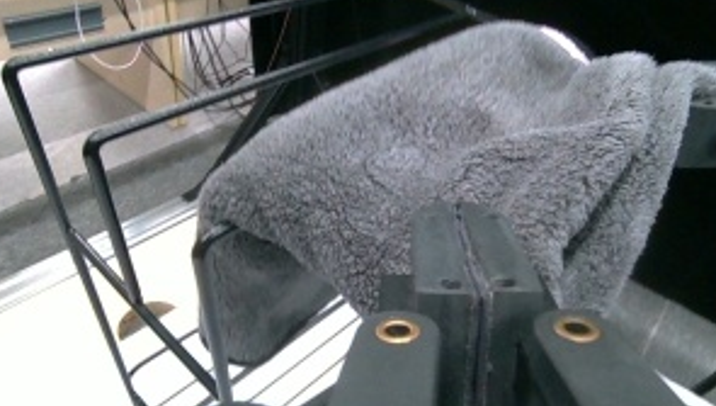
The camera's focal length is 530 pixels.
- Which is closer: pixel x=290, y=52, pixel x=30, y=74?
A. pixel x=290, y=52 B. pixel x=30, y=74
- A.
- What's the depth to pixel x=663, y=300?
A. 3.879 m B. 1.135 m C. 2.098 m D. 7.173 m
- B.
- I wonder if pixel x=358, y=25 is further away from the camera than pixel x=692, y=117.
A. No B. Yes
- B.
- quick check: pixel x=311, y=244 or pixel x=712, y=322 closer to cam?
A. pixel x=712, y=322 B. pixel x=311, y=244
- B.
